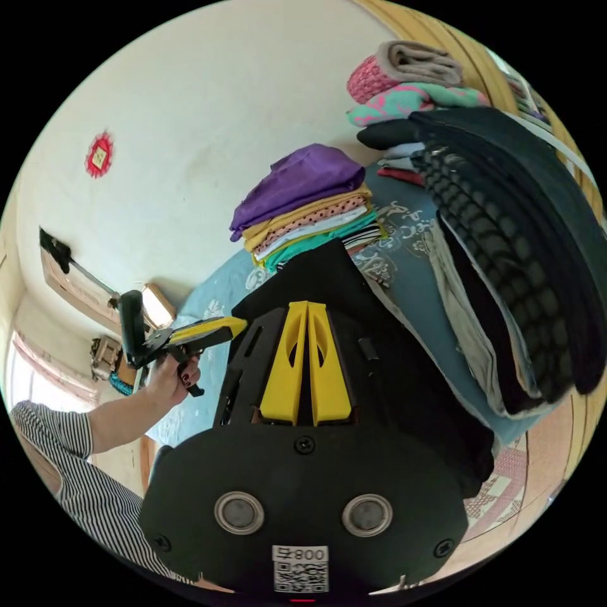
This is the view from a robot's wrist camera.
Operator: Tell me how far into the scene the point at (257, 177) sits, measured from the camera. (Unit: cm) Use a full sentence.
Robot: In camera coordinates, the point at (257, 177) has a depth of 78.2 centimetres.
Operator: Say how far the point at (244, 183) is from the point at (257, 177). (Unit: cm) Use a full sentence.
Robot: The estimated distance from the point at (257, 177) to the point at (244, 183) is 7.7 centimetres.
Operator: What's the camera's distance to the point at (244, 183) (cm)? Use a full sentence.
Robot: The camera sees the point at (244, 183) at a depth of 79.2 centimetres.
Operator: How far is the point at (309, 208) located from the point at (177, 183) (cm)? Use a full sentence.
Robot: The point at (177, 183) lies at a distance from the point at (309, 208) of about 86.3 centimetres.
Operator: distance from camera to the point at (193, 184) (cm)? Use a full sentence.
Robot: From the look of it, the point at (193, 184) is 70.1 centimetres from the camera.
